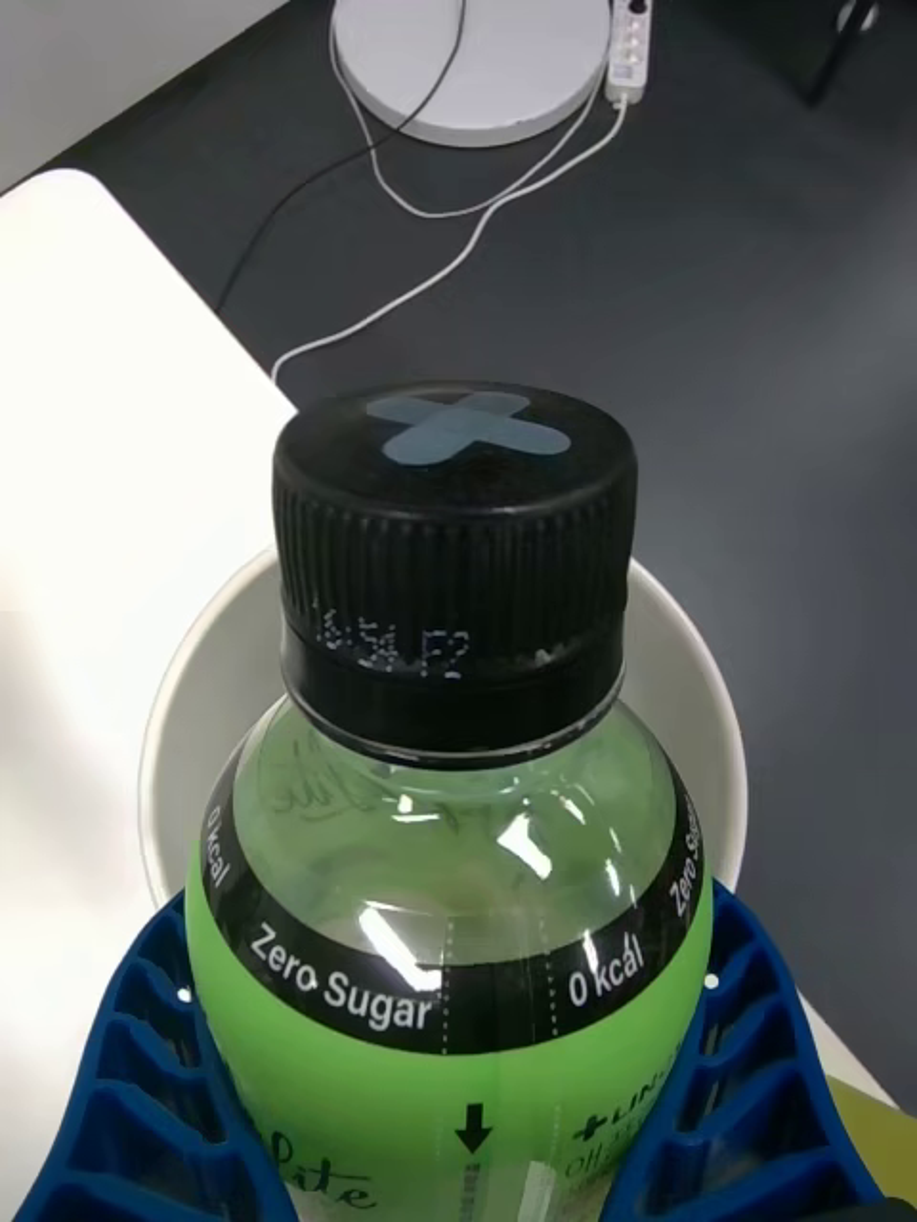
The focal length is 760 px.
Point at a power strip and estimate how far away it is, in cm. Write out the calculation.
Location: (629, 62)
Endpoints: (610, 50), (648, 53)
Apparent span = √((648 − 610)² + (53 − 50)²) = 38 px
Actual span ≈ 7.9 cm
Depth = focal length × actual span / apparent span = 760 × 7.9 / 38 = 158.0 cm
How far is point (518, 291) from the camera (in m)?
1.412
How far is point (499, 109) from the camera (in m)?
1.480
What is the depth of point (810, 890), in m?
1.109
